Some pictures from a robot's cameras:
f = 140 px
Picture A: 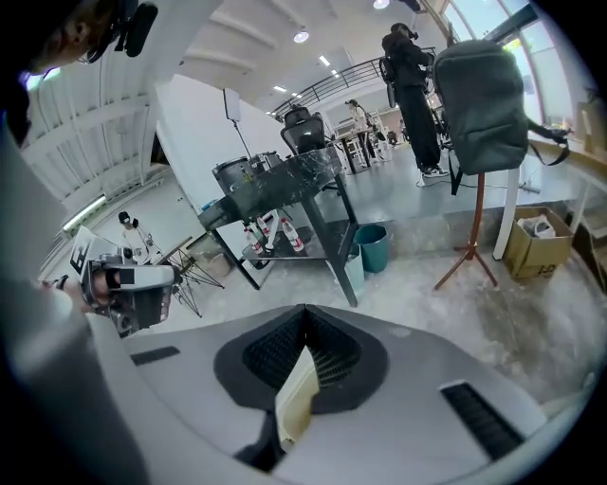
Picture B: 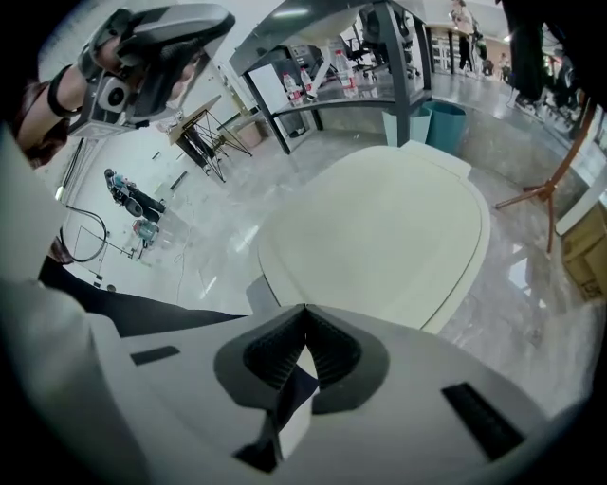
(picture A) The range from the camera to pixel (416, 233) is 84 centimetres.
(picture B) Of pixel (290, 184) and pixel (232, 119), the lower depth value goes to pixel (290, 184).
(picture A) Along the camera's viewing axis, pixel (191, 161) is 128 centimetres out.
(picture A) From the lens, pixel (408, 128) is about 104 centimetres away.
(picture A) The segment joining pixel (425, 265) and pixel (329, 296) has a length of 71 centimetres.
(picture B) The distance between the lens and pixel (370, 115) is 81 centimetres.
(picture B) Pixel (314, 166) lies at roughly 93 centimetres from the camera.
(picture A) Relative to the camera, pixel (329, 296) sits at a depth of 96 centimetres.
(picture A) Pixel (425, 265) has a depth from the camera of 80 centimetres.
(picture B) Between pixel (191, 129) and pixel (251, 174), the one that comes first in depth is pixel (251, 174).
